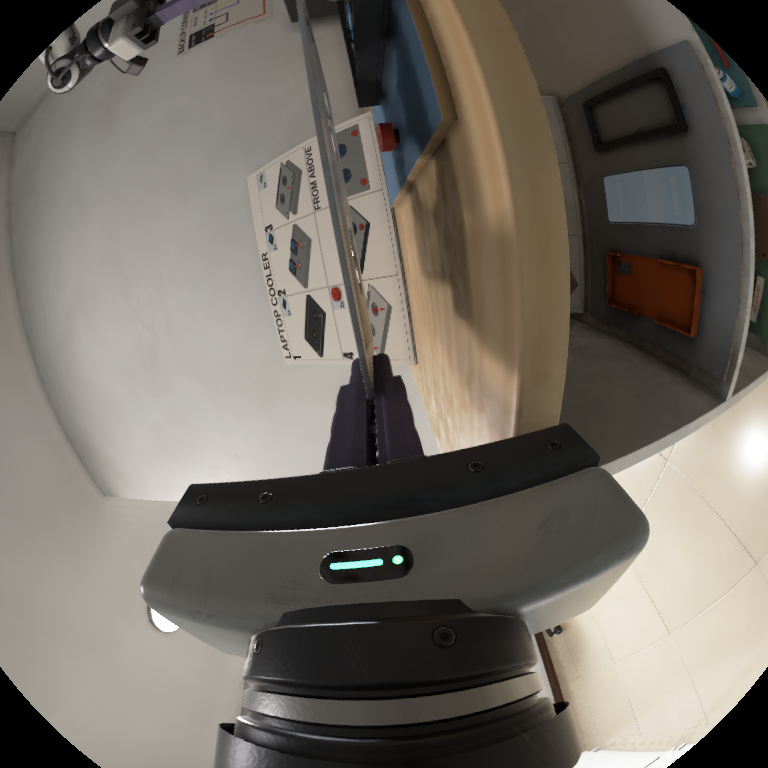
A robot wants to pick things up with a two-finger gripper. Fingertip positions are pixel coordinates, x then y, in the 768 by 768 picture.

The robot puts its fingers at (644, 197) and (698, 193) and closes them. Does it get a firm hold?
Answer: No

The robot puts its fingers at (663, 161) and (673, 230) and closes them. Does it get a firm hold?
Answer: Yes

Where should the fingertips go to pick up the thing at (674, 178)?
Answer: [[663, 161], [671, 230]]

